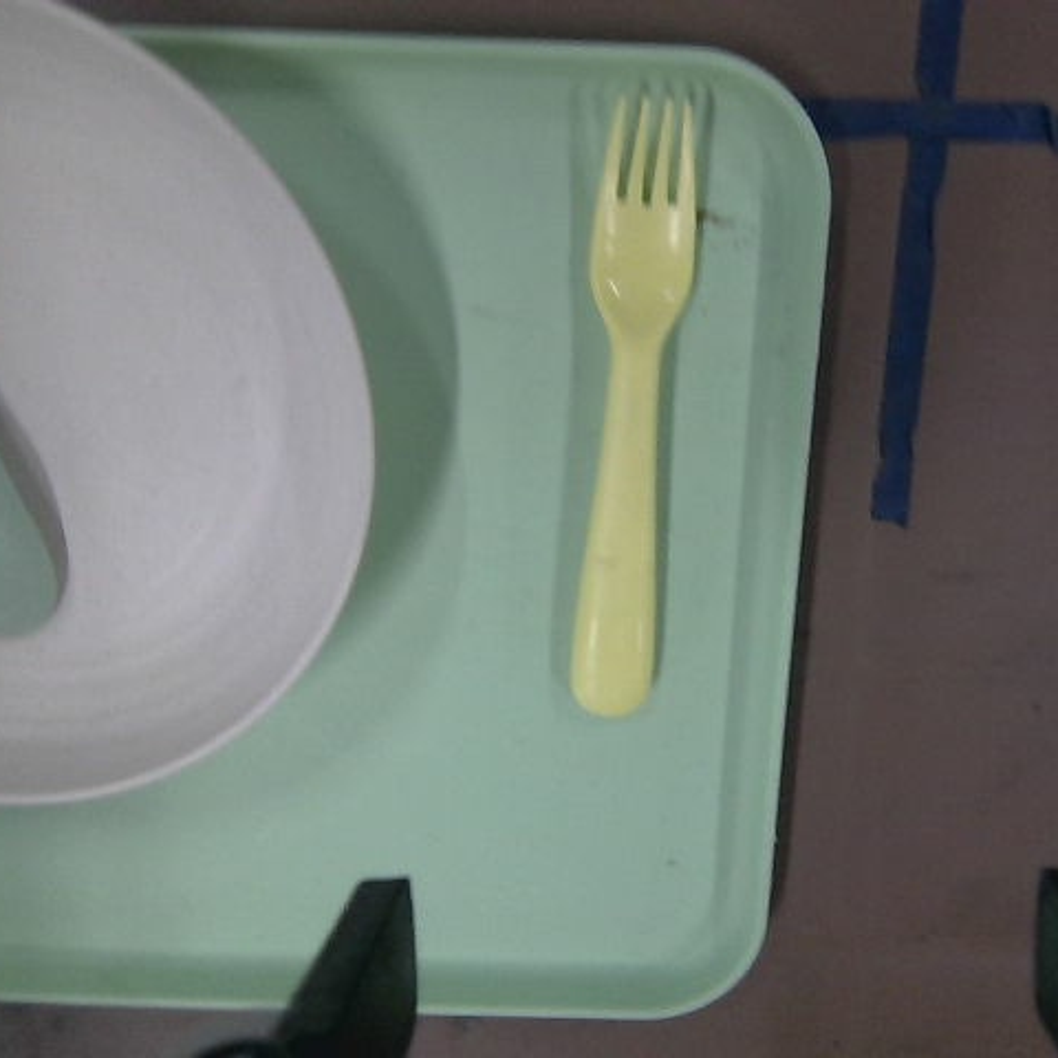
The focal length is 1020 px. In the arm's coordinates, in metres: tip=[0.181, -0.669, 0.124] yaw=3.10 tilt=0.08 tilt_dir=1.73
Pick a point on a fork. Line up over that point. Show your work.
Fork: at (646, 208)
Going straight down, the gripper lands at: (682, 659)
Gap right in the picture ≈ -0.007 m
Gap up in the picture ≈ 0.118 m
Picture right, in the arm's axes = (cos(yaw), sin(yaw)) = (cos(3.10), sin(3.10)) = (-0.999, 0.042)
Picture up, in the arm's axes = (-sin(yaw), cos(yaw)) = (-0.042, -0.999)
Move = gap right × picture right + gap up × picture up = -0.007 × (-0.999, 0.042) + 0.118 × (-0.042, -0.999) = (0.002, -0.118) m
Goal = tip + move = (0.181, -0.669) + (0.002, -0.118) = (0.183, -0.787) m
Distance to move = √(0.002² + (-0.118)²) = 0.118 m
Lined up before the move (within 0.02 m)? 0.118 ≥ 0.02, so no
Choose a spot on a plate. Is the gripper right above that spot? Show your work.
Plate: at (162, 325)
Going straight down, the gripper lands at: (682, 659)
Gap right in the picture ≈ -0.127 m
Gap up in the picture ≈ 0.094 m
Picture right, in the arm's axes = (cos(yaw), sin(yaw)) = (cos(3.10), sin(3.10)) = (-0.999, 0.042)
Picture up, in the arm's axes = (-sin(yaw), cos(yaw)) = (-0.042, -0.999)
Move = gap right × picture right + gap up × picture up = -0.127 × (-0.999, 0.042) + 0.094 × (-0.042, -0.999) = (0.123, -0.099) m
Goal = tip + move = (0.181, -0.669) + (0.123, -0.099) = (0.304, -0.768) m
Distance to move = √(0.123² + (-0.099)²) = 0.158 m
Lined up (within 0.02 m)? 0.158 ≥ 0.02, so no
